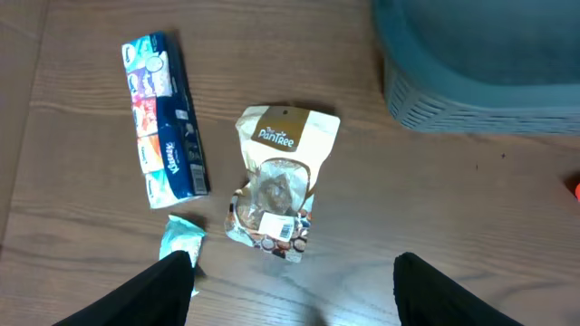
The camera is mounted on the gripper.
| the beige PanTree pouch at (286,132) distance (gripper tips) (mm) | 325 |
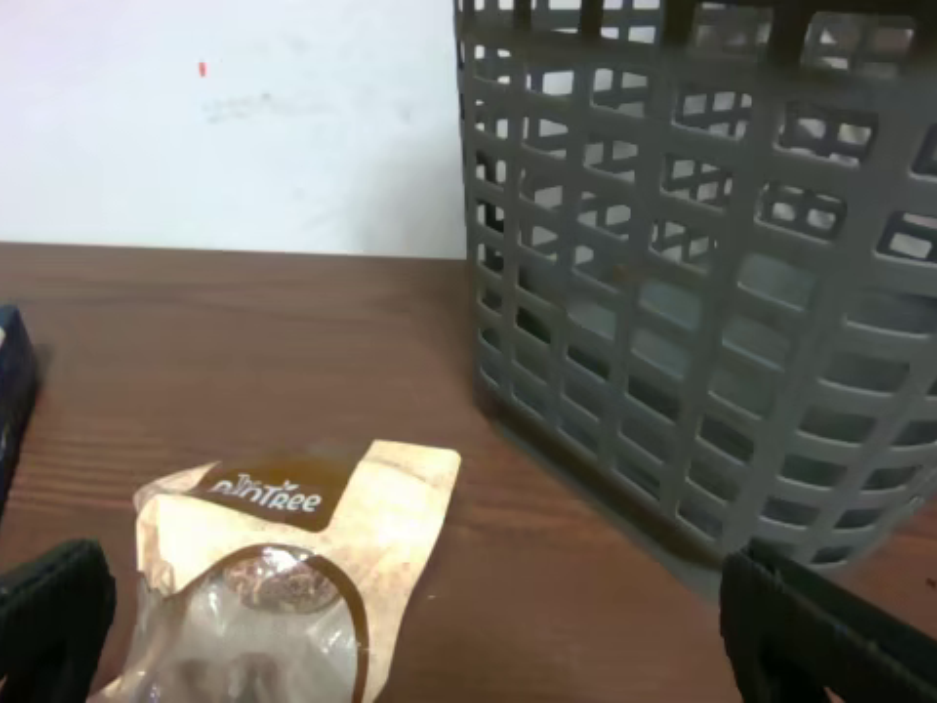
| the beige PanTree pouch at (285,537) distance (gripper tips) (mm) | 176 |
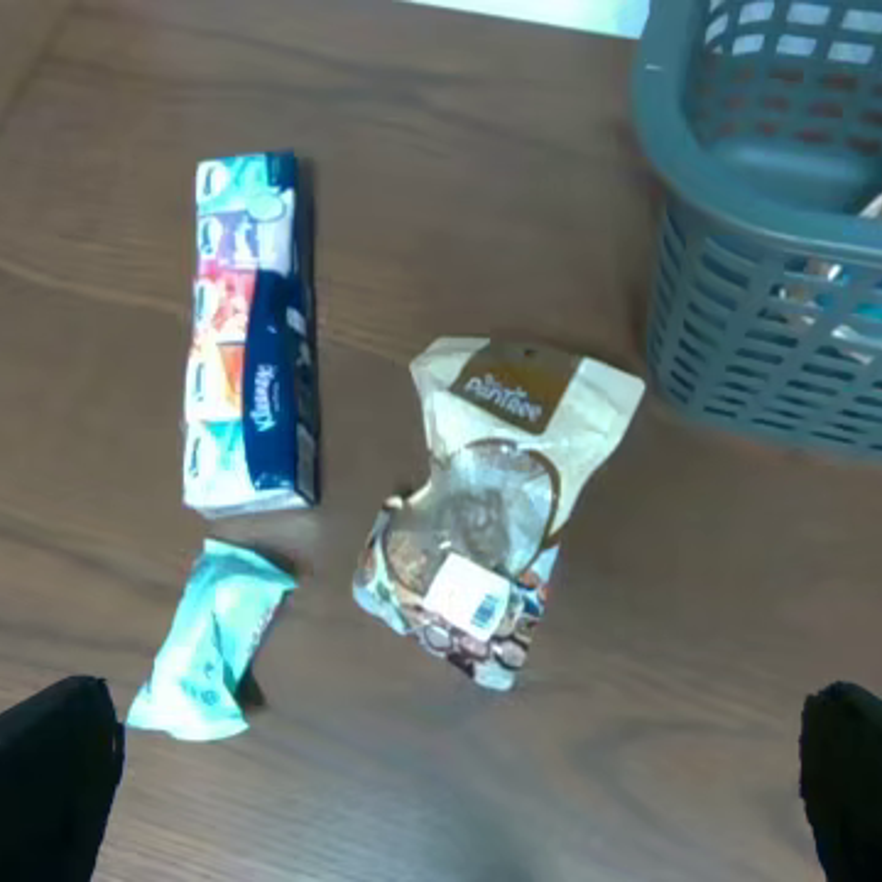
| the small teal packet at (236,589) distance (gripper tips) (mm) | 410 |
